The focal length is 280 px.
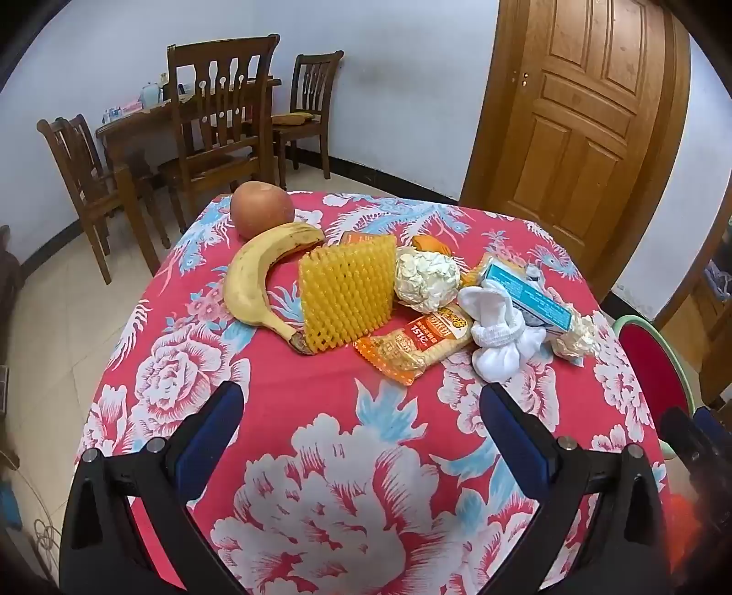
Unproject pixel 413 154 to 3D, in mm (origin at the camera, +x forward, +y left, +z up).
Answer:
(1456, -289, 869)

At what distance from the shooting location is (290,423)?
174mm

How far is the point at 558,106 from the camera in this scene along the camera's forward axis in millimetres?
907

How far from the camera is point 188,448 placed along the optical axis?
0.200 feet

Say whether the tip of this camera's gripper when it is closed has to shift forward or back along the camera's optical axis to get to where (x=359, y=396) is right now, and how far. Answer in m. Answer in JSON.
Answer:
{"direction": "forward", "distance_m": 0.064}

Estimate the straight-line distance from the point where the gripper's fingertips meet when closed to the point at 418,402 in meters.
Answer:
0.083

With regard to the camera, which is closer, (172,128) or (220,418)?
(220,418)

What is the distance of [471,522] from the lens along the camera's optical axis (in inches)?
5.15

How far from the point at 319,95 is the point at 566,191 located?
5.230 feet

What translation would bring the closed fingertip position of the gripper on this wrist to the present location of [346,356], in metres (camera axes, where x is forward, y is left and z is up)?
(0.086, 0.013, -0.006)

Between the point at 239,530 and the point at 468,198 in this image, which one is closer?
the point at 239,530

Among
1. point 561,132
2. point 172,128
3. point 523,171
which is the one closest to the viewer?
point 172,128

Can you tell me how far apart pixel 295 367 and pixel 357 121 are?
1.793 meters

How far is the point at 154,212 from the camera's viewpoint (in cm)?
107.4

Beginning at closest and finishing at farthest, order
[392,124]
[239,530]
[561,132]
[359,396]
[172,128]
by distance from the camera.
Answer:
[239,530], [359,396], [172,128], [561,132], [392,124]

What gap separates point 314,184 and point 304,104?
1.950 ft

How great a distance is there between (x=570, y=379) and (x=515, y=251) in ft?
0.682

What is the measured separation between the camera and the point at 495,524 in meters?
0.128

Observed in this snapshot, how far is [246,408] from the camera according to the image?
177 millimetres

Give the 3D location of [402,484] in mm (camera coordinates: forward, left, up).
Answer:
(151, -24, -115)

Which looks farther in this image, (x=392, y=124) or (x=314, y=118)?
(x=314, y=118)

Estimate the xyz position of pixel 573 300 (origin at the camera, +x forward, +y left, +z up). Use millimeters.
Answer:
(294, -273, 4)

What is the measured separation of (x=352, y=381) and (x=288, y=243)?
154 millimetres

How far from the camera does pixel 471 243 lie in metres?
0.353

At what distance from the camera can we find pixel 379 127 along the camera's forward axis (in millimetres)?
1473

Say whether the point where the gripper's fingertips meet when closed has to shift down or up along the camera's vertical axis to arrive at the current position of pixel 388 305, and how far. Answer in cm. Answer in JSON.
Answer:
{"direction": "up", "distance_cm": 3.3}

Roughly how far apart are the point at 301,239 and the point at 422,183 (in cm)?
146.9
